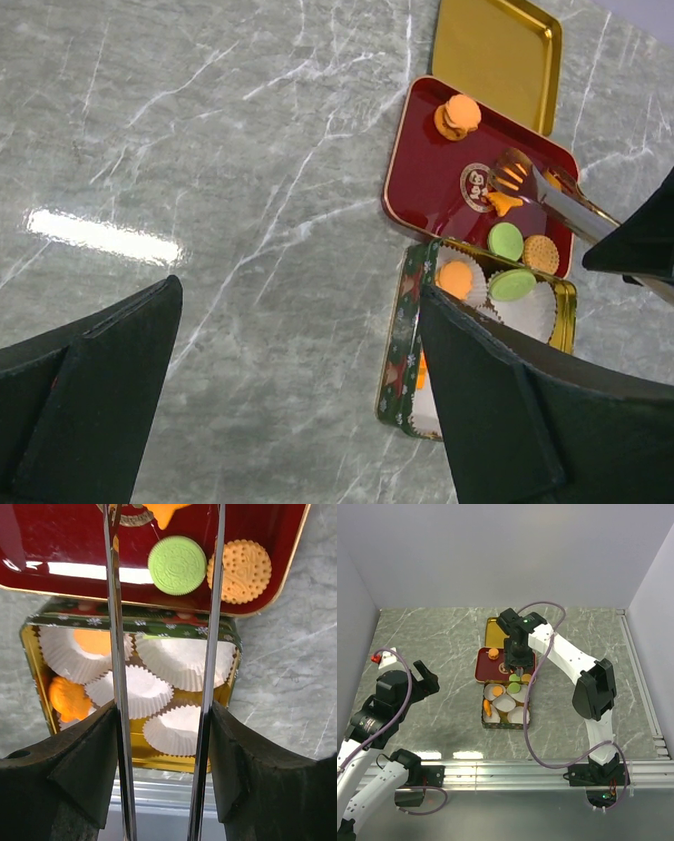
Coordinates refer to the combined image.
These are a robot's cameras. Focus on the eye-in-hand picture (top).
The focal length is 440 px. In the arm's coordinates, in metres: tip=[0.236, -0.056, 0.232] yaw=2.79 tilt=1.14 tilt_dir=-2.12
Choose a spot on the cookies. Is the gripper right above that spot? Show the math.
Cookies: at (459, 115)
Spot straight below the gripper: (205, 315)
Error right in the picture ~ 0.237 m
Error up in the picture ~ 0.207 m
Picture right, in the arm's axes = (cos(yaw), sin(yaw)) = (cos(2.79), sin(2.79)) = (-0.939, 0.344)
Picture up, in the arm's axes = (-sin(yaw), cos(yaw)) = (-0.344, -0.939)
Move = error right * picture right + error up * picture up = 0.237 * (-0.939, 0.344) + 0.207 * (-0.344, -0.939) = (-0.294, -0.113) m
Goal = tip + move = (0.236, -0.056) + (-0.294, -0.113) = (-0.058, -0.169) m
Distance to move = sqrt((-0.294)**2 + (-0.113)**2) = 0.315 m
Lined up (within 0.02 m)? 0.315 >= 0.02, so no
